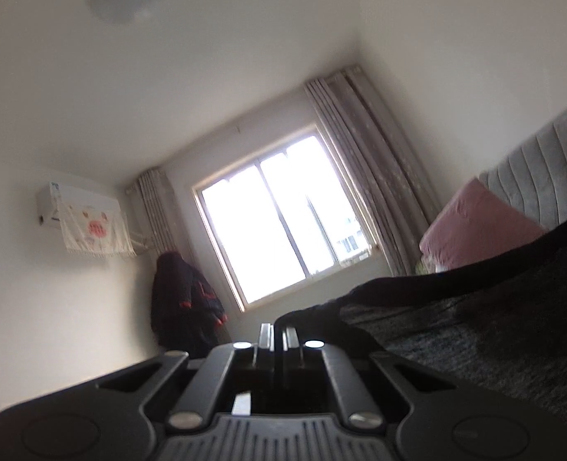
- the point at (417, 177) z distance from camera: 96in
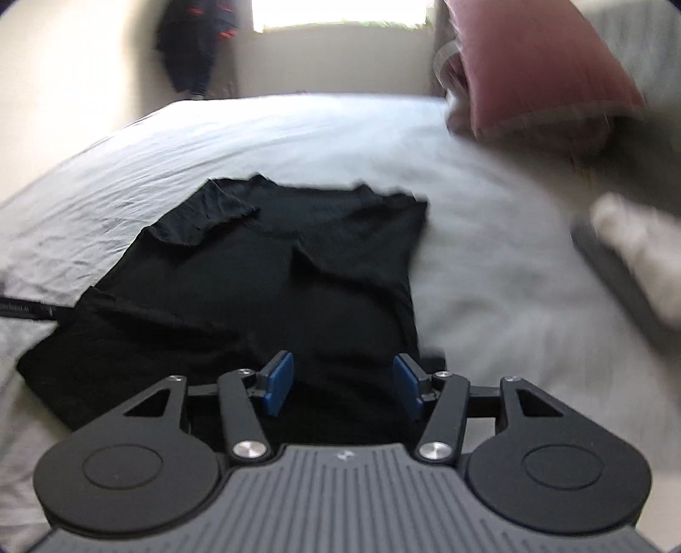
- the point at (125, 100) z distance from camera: 61in
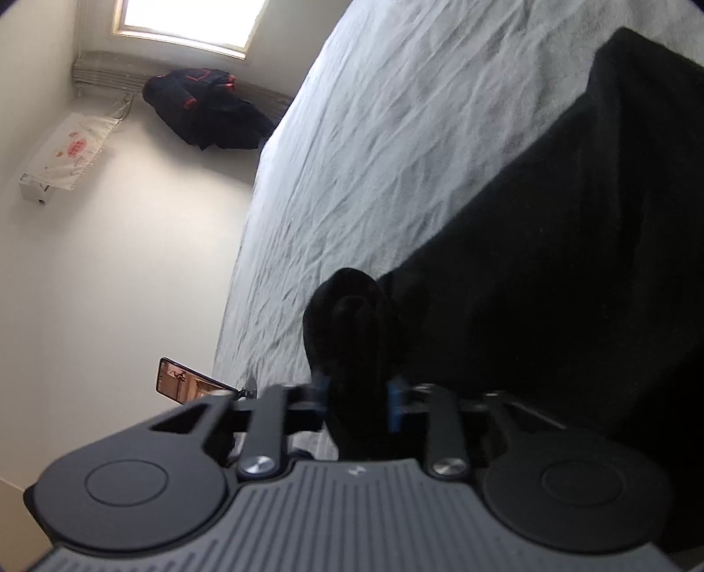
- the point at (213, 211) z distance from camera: 84in
